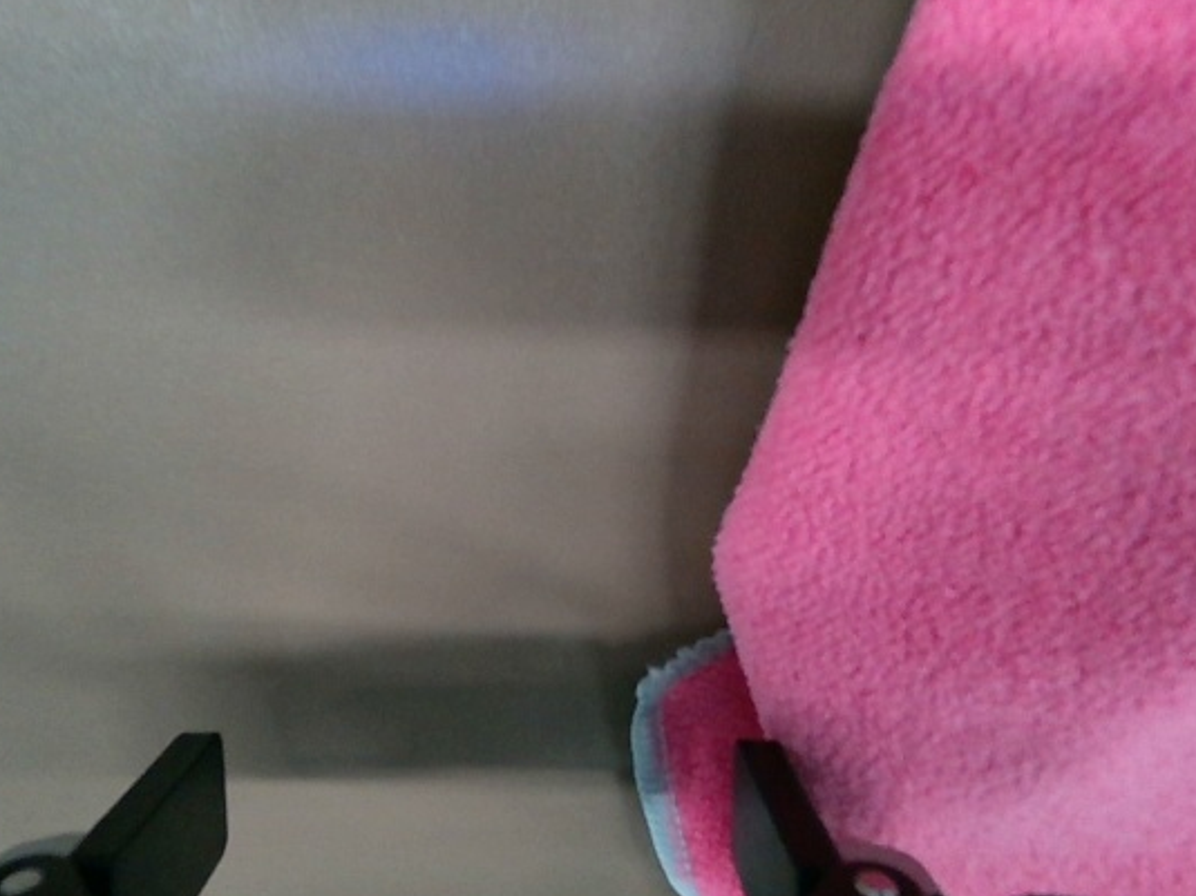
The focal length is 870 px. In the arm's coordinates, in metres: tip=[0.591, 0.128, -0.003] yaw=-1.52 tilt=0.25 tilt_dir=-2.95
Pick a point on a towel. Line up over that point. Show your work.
Towel: pixel (989, 532)
Going straight down, the gripper lands at: (487, 754)
Gap right in the image ≈ 0.069 m
Gap up in the image ≈ 0.061 m
Image right, in the arm's axes = (cos(yaw), sin(yaw)) = (cos(-1.52), sin(-1.52)) = (0.051, -0.999)
Image up, in the arm's axes = (-sin(yaw), cos(yaw)) = (0.999, 0.051)
Move = gap right × image right + gap up × image up = 0.069 × (0.051, -0.999) + 0.061 × (0.999, 0.051) = (0.064, -0.066) m
Target = tip + move = (0.591, 0.128) + (0.064, -0.066) = (0.655, 0.062) m
Length of the move = √(0.064² + (-0.066)²) = 0.092 m
Lined up to begin with (within 0.02 m)? 0.092 ≥ 0.02, so no
